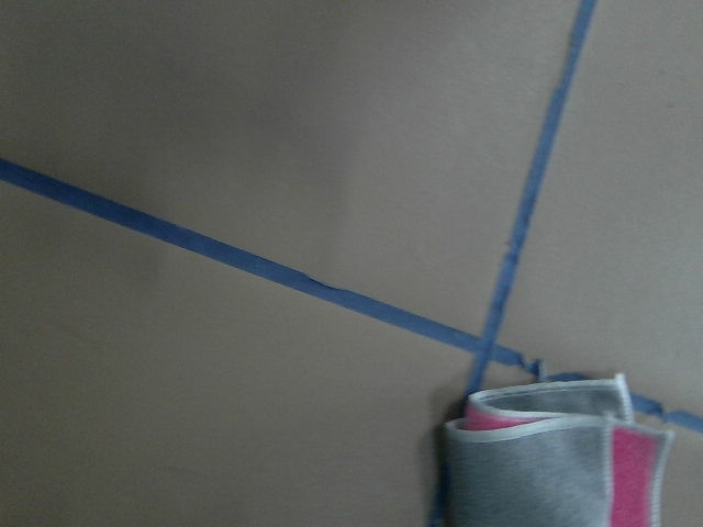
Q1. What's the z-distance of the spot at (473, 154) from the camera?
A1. Roughly 29.6 cm

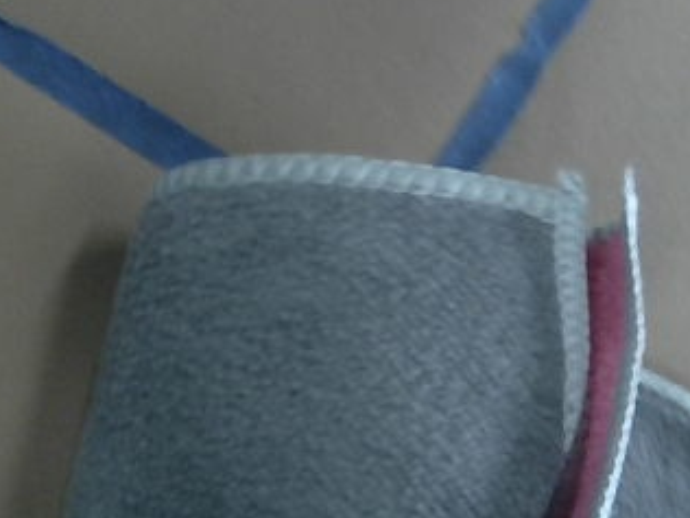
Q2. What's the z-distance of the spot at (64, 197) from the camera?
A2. Roughly 21.9 cm

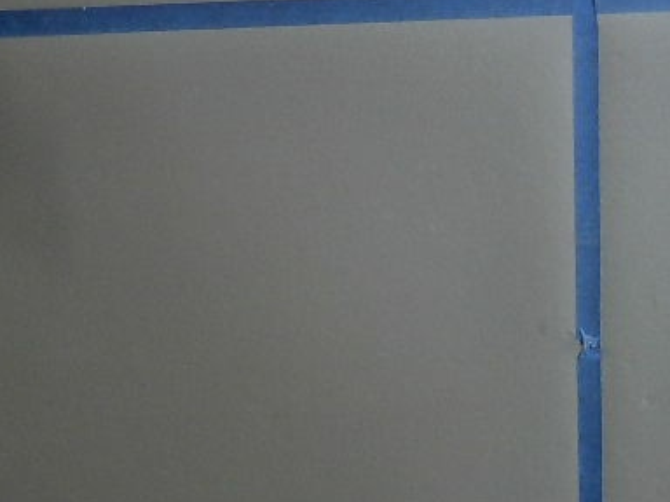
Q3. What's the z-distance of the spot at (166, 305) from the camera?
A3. Roughly 33.2 cm

